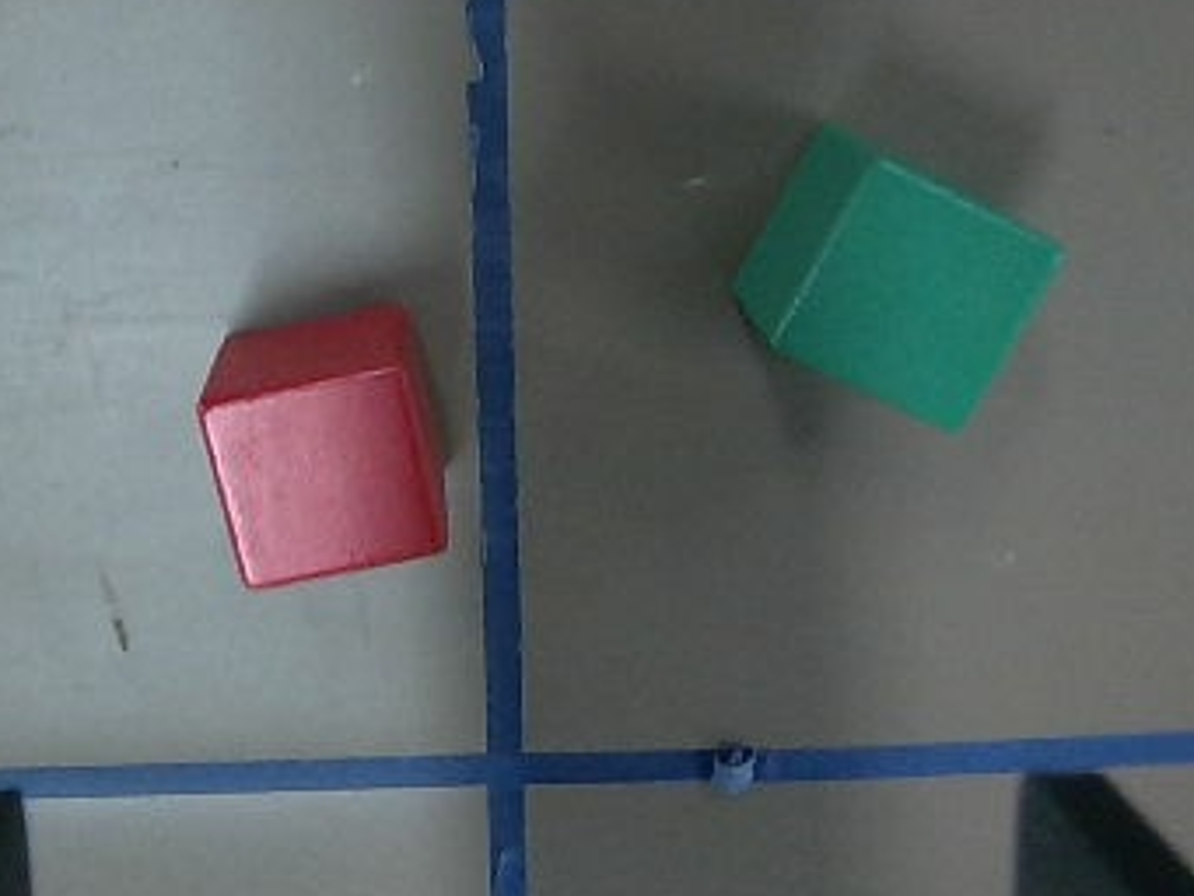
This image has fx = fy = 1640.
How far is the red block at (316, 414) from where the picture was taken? 37.0 cm
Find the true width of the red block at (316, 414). 5.1 cm
